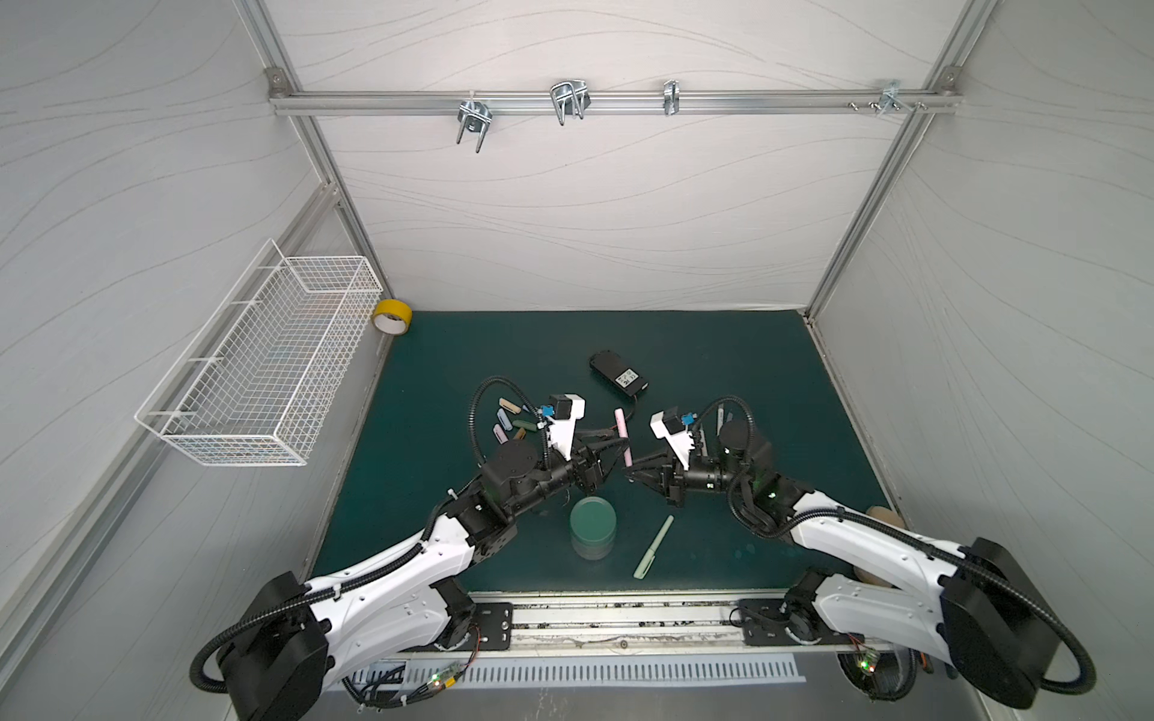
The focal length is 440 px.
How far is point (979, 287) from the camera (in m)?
0.755
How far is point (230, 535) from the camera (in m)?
0.687
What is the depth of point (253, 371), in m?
0.696
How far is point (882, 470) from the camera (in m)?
0.997
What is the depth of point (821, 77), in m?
0.818
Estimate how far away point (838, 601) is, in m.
0.614
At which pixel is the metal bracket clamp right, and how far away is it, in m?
(890, 96), 0.783 m
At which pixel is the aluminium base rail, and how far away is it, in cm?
(542, 622), 76.4 cm
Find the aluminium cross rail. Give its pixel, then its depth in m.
(276, 95), 0.780 m
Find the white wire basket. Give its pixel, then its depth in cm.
(259, 382), 69.6 cm
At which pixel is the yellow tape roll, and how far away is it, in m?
(390, 315), 1.180 m
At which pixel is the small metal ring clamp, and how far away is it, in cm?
(671, 103), 79.6 cm
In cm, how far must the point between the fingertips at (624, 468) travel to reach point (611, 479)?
7.5
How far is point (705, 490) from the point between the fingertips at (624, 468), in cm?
13.6
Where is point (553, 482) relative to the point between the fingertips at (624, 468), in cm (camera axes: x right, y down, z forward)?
-11.1, -0.6, -10.0
